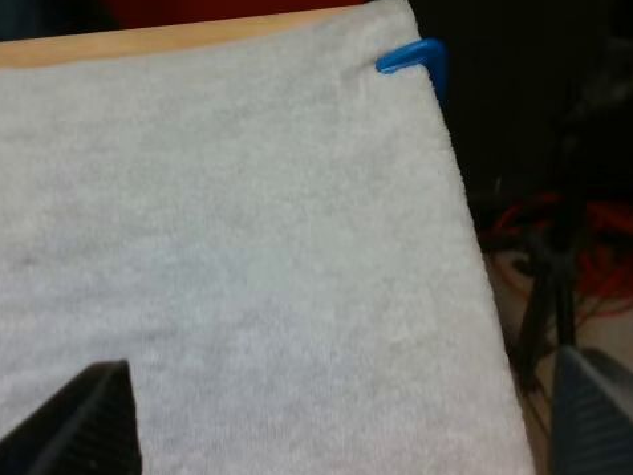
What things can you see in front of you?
I can see a pale cloth over a table with a wooden edge, a blue clip holding the cloth, reddish cables and dark stand-like legs in the background, and the dark fingers of my gripper.
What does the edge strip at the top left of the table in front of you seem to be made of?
Light-coloured wood
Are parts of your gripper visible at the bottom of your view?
Yes, at both sides
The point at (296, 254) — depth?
~526 millimetres
